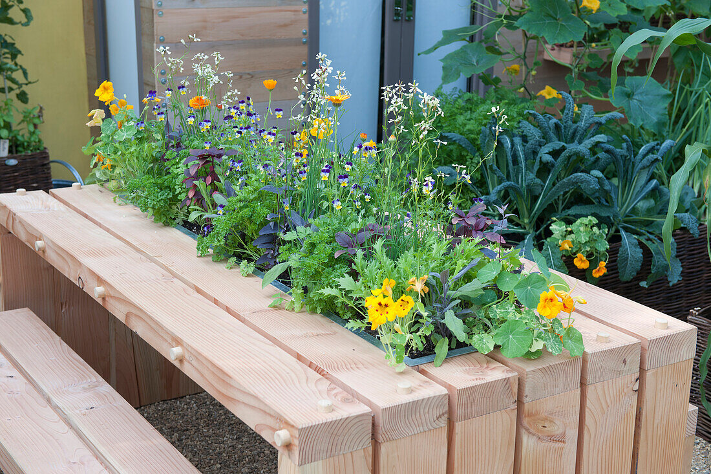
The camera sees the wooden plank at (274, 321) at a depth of 3.0 metres.
